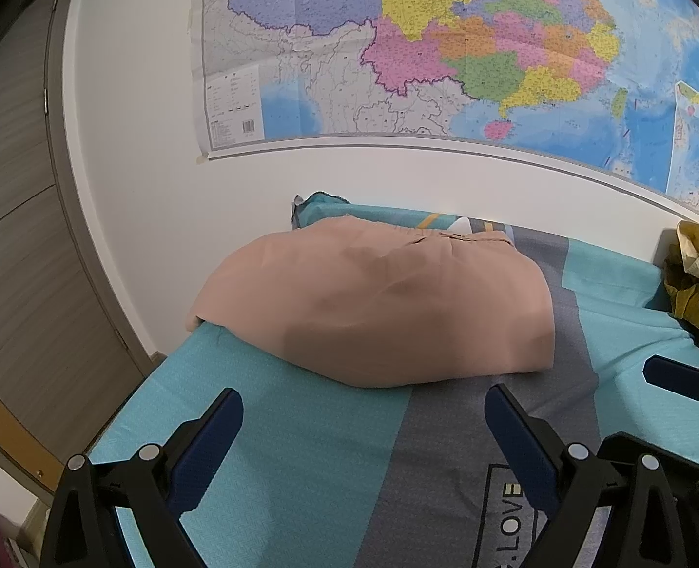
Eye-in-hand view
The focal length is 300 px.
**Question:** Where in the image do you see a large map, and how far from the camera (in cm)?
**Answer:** (458, 57), 28 cm

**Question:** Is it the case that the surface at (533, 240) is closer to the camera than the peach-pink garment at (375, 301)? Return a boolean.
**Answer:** false

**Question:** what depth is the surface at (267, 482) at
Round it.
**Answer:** approx. 15 cm

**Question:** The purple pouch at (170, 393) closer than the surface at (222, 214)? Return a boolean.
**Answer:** not found

